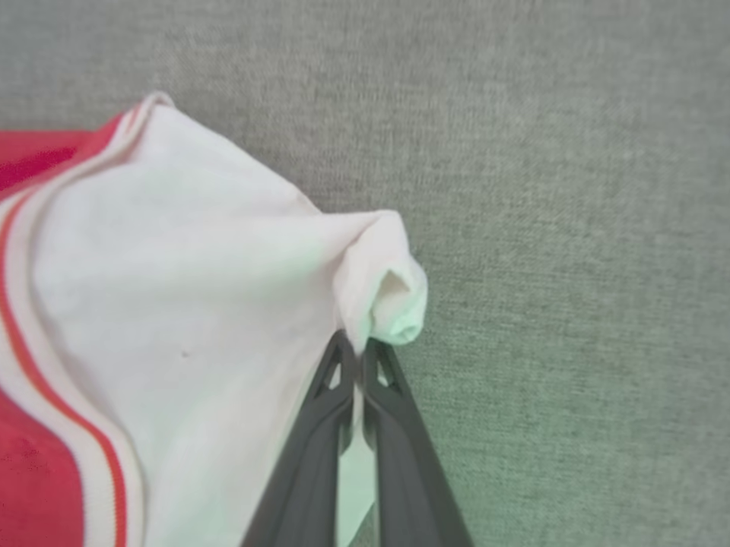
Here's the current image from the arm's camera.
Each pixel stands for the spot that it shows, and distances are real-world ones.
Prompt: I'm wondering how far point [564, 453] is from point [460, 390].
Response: ~0.034 m

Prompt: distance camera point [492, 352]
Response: ~0.107 m

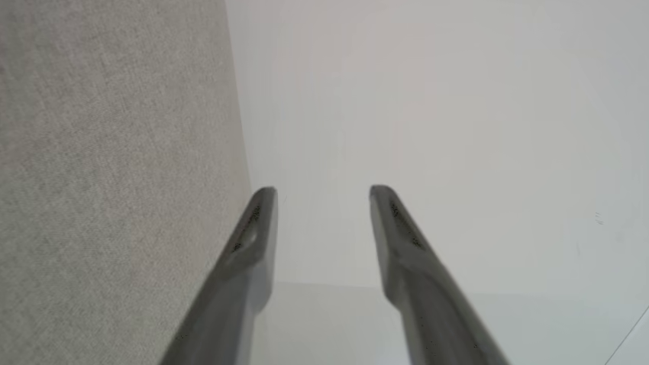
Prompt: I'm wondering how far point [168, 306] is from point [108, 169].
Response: ~0.105 m

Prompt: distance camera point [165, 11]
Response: ~0.222 m

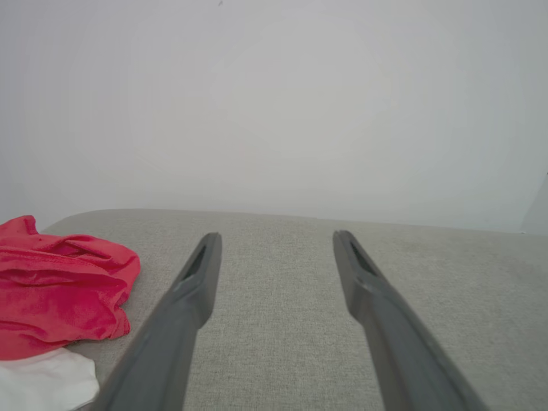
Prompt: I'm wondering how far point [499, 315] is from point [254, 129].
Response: ~0.477 m

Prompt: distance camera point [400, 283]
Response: ~0.314 m

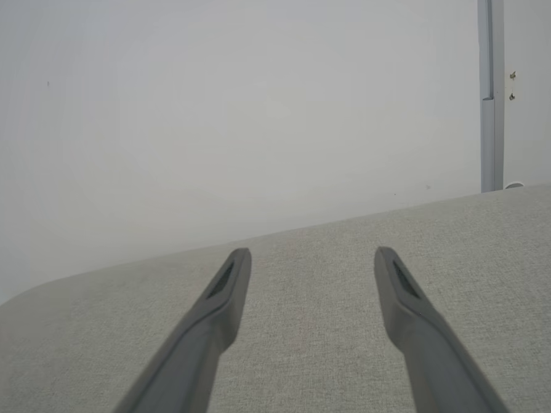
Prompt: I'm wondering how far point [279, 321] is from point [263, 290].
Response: ~0.056 m

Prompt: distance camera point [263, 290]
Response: ~0.355 m

